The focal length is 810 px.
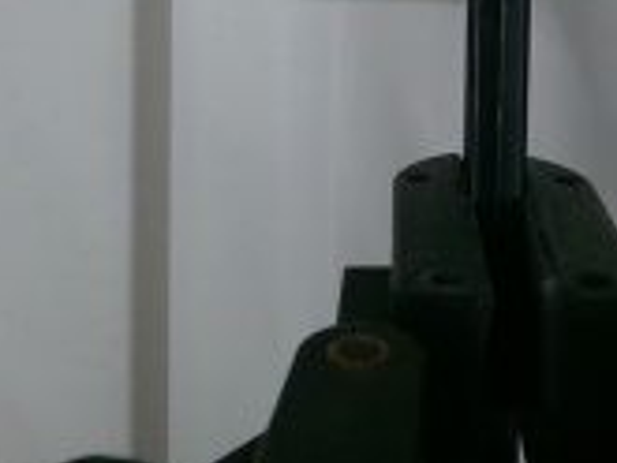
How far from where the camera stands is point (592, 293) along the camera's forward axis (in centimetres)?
7.5

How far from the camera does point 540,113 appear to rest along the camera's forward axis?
193mm

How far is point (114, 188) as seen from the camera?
20.9 centimetres

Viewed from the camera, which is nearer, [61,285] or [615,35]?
[615,35]

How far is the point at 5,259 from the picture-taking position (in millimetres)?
216

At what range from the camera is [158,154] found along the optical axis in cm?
20.7

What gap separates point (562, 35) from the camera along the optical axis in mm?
189

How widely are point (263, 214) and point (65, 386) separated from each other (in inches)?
2.66

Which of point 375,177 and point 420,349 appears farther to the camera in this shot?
point 375,177

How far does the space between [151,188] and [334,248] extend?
0.05 m

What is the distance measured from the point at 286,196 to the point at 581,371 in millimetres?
133

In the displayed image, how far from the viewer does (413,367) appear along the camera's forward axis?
0.07m

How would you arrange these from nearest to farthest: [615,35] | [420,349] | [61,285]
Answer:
[420,349]
[615,35]
[61,285]

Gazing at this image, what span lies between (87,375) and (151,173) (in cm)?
5.4

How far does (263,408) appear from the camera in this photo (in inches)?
8.36

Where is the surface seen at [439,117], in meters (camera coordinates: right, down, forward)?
(0.032, -0.028, 0.195)

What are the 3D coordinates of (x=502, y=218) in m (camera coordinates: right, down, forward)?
(0.023, -0.002, 0.094)

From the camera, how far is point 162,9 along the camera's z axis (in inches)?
7.93

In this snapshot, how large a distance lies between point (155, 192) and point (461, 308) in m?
0.14

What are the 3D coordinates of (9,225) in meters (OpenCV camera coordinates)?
(-0.074, -0.002, 0.214)

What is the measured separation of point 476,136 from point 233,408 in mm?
137

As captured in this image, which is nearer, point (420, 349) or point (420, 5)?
point (420, 349)

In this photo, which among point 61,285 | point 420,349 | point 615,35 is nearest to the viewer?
point 420,349
